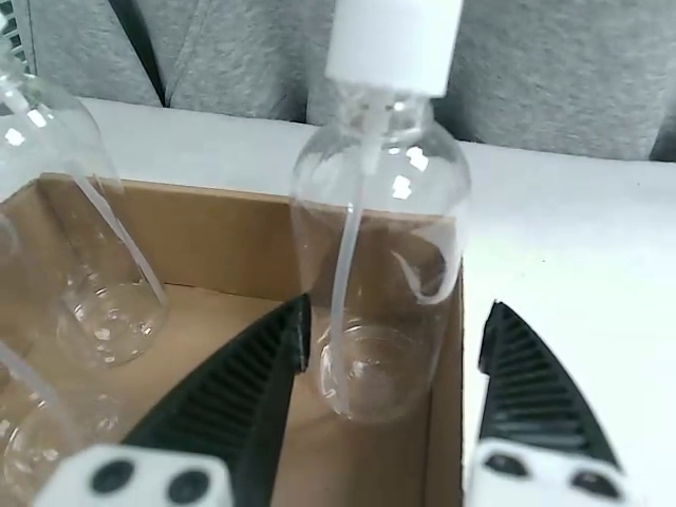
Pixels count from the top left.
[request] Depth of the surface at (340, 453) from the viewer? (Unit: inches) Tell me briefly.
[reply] Looks like 7 in.
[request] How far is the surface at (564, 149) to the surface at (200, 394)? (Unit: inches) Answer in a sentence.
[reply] It comes to 11 in.
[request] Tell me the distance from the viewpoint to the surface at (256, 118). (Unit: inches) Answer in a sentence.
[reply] The camera is 13 in from the surface at (256, 118).
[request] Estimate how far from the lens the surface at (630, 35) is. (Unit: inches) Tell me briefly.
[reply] 10 in.
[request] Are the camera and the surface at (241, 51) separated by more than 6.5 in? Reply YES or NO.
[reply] YES
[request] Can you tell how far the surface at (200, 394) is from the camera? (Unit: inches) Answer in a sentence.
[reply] I'd estimate 4 in.
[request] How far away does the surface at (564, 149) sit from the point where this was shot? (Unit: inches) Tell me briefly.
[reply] 12 in, roughly.
